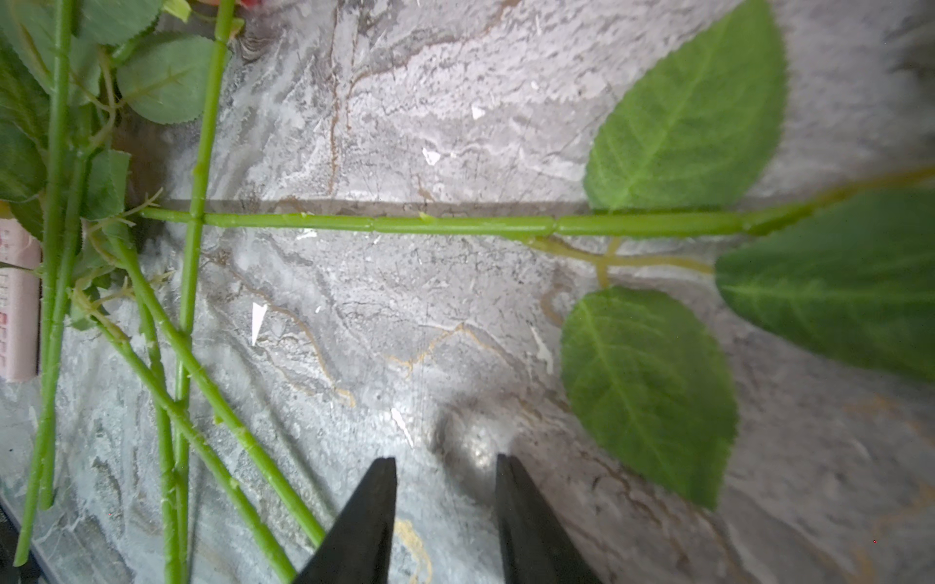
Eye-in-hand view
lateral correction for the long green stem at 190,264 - 4.6 in to the left
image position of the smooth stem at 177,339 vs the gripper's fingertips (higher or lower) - higher
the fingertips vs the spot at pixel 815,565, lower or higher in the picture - higher
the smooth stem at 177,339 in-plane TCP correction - 4.8 in to the left, then 0.2 in up
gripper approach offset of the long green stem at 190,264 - 2.9 in
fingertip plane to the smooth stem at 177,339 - 2.2 in
